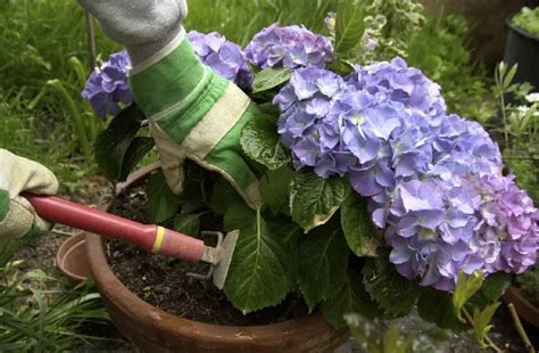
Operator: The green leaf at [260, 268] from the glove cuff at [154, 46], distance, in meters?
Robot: The actual distance between the green leaf at [260, 268] and the glove cuff at [154, 46] is close to 0.4 m.
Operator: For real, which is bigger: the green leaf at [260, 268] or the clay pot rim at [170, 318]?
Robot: Judging true size, the larger of the green leaf at [260, 268] and the clay pot rim at [170, 318] is the clay pot rim.
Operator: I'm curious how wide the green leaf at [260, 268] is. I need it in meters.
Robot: The breadth of the green leaf at [260, 268] is about 0.1 m.
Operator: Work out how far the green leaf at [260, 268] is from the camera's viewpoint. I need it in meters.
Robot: The green leaf at [260, 268] has a depth from the camera of 1.7 m.
